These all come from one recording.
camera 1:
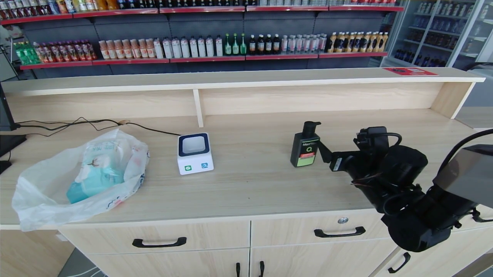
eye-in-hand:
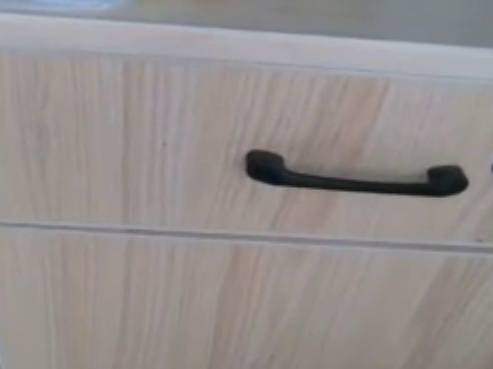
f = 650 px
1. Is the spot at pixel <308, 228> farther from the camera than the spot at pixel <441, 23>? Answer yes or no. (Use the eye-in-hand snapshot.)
yes
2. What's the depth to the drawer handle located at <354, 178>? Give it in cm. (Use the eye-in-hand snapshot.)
43.9
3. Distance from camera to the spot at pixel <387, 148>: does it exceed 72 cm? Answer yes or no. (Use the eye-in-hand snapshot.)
no
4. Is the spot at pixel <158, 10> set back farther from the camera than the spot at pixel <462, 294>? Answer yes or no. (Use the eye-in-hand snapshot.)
no
